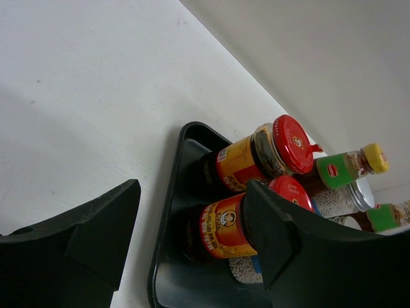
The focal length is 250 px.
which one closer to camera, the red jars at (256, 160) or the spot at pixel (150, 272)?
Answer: The spot at pixel (150, 272)
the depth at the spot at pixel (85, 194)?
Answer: 231 millimeters
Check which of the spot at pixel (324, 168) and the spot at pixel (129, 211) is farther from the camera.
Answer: The spot at pixel (324, 168)
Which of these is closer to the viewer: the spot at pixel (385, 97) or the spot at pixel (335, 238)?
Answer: The spot at pixel (335, 238)
